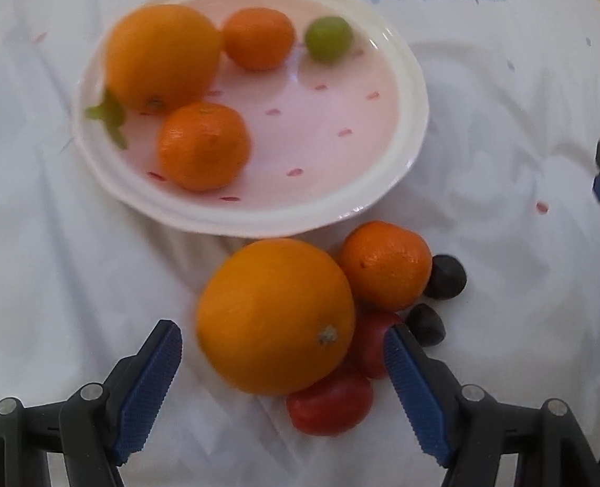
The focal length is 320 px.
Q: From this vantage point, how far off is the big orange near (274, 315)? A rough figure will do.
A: 10 cm
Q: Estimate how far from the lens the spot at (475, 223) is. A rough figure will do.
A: 17 cm
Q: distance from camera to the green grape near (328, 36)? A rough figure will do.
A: 17 cm
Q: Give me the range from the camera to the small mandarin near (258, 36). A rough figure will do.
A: 15 cm
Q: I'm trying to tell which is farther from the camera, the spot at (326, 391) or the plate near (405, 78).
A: the plate near (405, 78)
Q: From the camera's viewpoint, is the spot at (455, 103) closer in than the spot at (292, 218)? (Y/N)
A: N
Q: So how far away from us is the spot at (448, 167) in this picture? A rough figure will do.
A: 18 cm
